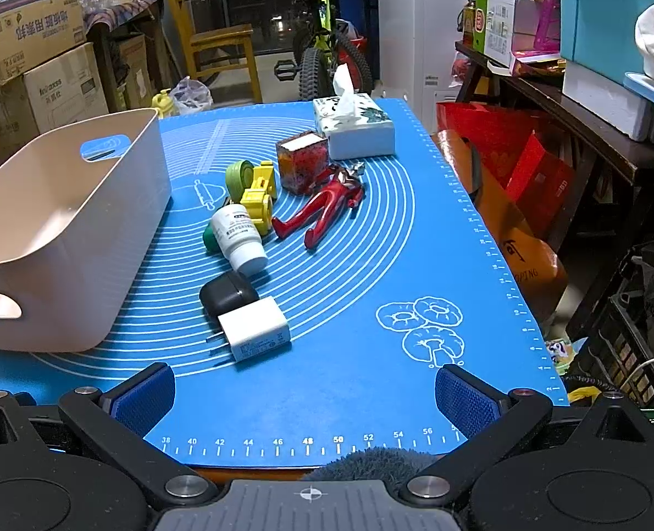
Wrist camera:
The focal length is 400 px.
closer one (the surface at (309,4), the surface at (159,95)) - the surface at (309,4)
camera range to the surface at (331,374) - 29.0 centimeters
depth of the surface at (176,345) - 31.4 centimeters
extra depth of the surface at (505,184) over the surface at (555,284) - 32.3 centimeters
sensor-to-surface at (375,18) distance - 196.0 centimeters
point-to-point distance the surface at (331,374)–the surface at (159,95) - 187.2 centimeters
